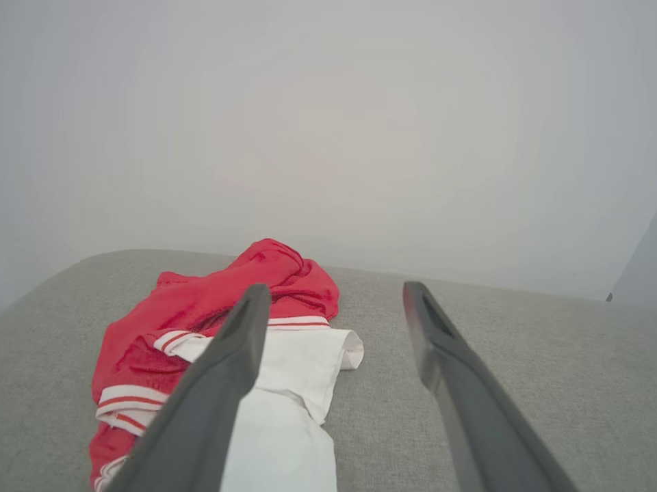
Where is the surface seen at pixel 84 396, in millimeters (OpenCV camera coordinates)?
(-179, 111, 250)

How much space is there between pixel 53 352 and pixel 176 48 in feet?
1.381

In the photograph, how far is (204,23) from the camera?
45.8 cm

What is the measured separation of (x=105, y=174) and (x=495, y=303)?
638 millimetres

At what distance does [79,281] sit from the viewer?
1.262 ft

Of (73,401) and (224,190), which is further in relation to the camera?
(224,190)

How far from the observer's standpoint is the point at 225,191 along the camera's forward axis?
1.955 ft

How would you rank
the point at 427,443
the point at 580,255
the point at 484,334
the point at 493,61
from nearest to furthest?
the point at 427,443 < the point at 484,334 < the point at 493,61 < the point at 580,255

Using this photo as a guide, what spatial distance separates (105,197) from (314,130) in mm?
398

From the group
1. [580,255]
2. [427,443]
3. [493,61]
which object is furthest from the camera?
[580,255]

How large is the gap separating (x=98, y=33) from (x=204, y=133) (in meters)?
0.192

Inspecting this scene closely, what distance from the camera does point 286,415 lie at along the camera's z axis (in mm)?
206

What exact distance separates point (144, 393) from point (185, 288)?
93 millimetres

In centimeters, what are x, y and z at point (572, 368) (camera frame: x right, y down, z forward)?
(21.4, 10.8, 28.3)

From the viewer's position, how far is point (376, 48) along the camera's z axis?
476 mm

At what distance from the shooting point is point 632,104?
1.669 feet

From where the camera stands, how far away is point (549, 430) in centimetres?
23.5

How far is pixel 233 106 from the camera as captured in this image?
520mm

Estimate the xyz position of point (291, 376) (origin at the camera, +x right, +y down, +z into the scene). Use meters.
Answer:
(-0.025, 0.090, 0.235)

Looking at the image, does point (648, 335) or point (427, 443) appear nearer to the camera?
point (427, 443)

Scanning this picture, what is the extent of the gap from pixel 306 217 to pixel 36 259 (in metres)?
0.562

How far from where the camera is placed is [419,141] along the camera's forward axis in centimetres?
54.9

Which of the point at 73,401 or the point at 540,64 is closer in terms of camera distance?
the point at 73,401
